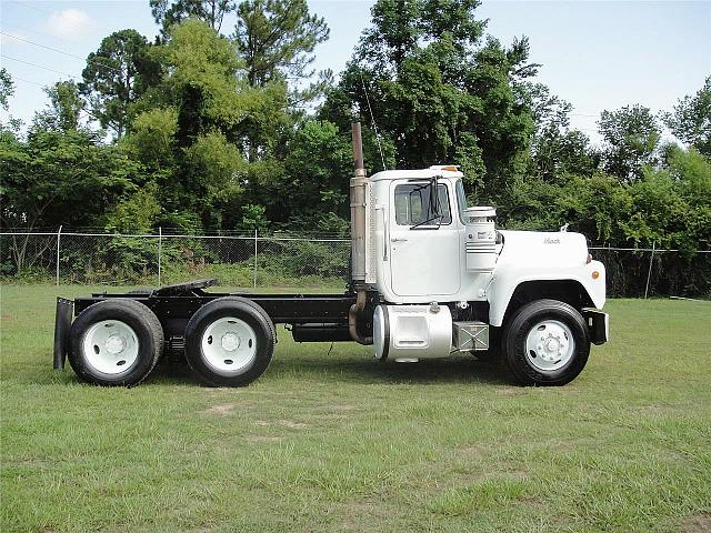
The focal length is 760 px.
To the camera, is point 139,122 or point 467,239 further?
point 139,122

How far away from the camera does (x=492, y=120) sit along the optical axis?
3083 cm

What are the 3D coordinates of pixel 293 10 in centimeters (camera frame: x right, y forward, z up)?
(-320, 3956, 1329)

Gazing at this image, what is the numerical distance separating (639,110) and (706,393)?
3894 cm

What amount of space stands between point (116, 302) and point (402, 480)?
4.80 m

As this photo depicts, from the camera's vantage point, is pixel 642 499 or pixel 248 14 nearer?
pixel 642 499

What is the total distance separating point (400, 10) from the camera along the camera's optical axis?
3152cm

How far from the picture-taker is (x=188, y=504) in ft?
15.1

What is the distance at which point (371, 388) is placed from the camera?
8.58 meters

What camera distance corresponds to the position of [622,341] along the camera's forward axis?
13.0 m

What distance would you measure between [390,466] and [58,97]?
1659 inches

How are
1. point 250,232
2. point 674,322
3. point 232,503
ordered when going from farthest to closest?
point 250,232
point 674,322
point 232,503

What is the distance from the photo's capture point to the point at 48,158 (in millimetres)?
29125

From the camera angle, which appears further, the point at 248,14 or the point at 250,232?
the point at 248,14

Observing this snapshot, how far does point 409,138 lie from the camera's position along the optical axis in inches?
1168

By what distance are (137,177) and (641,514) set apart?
28.5 meters

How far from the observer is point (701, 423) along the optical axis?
662 cm

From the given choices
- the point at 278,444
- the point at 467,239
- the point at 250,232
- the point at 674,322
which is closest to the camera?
the point at 278,444

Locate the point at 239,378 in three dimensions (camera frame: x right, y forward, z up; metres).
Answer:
(-1.31, 8.61, -1.26)

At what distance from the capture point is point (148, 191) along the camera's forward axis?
30688 mm

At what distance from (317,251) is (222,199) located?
912cm

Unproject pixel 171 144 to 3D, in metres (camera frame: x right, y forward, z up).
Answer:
(-7.77, 32.19, 5.14)

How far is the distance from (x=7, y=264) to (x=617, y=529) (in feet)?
81.8
